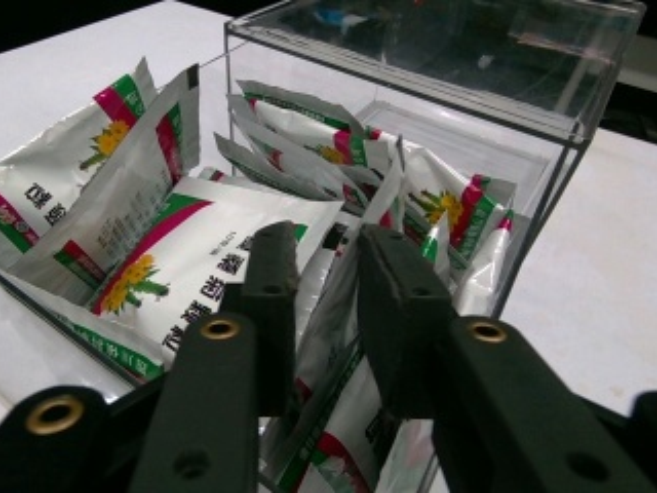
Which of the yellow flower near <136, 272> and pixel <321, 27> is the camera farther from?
pixel <321, 27>
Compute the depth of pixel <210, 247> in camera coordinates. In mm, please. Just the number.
141
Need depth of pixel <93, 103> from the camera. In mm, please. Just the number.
136
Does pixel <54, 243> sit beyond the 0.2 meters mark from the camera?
no
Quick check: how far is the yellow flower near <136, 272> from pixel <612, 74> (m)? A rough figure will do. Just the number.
0.20
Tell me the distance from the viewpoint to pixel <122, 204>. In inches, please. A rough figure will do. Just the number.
6
